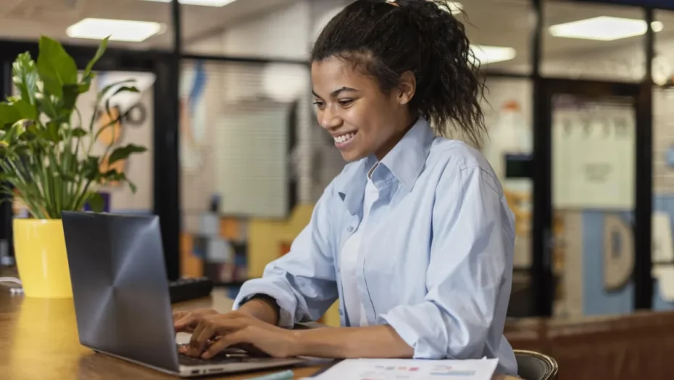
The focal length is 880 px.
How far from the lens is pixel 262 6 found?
509 centimetres

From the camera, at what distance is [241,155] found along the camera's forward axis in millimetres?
5094

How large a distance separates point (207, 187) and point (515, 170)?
6.84ft

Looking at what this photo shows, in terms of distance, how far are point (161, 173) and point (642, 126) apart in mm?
3404

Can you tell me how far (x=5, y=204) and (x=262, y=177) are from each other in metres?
1.41

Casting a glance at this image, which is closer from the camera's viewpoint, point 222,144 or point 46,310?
point 46,310

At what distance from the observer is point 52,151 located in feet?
7.23

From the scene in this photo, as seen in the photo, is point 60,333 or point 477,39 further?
point 477,39

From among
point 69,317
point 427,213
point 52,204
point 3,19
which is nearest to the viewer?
point 427,213

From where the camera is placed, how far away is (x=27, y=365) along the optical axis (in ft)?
4.27

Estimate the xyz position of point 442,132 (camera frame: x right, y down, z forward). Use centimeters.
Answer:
(20, -11, 171)

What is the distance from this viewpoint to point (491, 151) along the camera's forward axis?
5.75 metres

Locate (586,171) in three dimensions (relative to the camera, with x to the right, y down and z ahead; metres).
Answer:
(1.71, -0.13, 6.02)

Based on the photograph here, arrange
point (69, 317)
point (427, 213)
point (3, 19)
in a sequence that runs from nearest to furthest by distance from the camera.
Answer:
point (427, 213) < point (69, 317) < point (3, 19)

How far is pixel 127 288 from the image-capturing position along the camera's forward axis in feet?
4.06

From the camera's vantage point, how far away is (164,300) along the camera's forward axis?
45.5 inches

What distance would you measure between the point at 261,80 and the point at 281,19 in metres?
0.38

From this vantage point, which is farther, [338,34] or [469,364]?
[338,34]

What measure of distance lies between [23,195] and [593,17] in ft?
15.3

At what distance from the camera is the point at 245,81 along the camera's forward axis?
5.08 metres

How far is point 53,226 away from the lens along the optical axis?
2145mm

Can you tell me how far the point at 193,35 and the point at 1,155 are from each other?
2.83 meters

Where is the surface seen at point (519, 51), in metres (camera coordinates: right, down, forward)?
(1.19, -0.90, 5.75)
